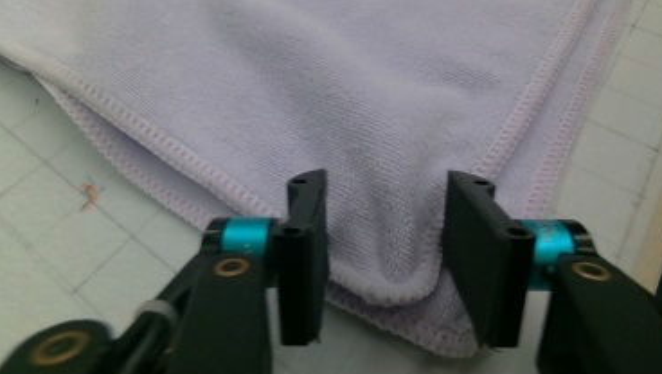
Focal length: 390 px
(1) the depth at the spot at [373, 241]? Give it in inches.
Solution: 3.8 in
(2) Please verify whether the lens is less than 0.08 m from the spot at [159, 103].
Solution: No
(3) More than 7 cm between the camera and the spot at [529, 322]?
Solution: Yes
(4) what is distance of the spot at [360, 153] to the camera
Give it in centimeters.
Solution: 10.5 cm
